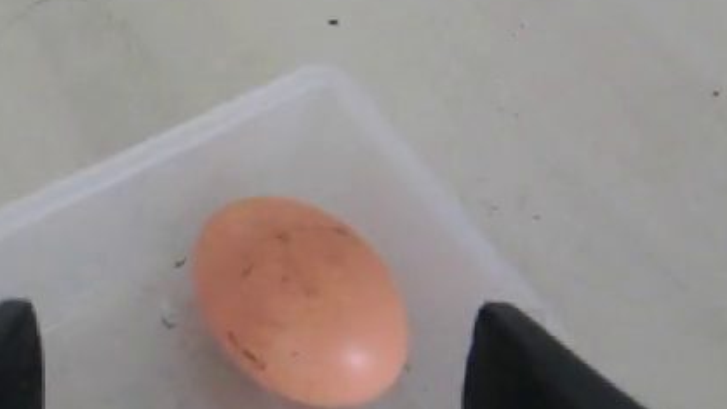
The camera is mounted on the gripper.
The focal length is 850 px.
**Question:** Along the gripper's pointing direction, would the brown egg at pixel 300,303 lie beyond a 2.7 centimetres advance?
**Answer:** Yes.

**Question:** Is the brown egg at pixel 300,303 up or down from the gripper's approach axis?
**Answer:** Down.

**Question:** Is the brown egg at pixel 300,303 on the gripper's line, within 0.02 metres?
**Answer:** No.

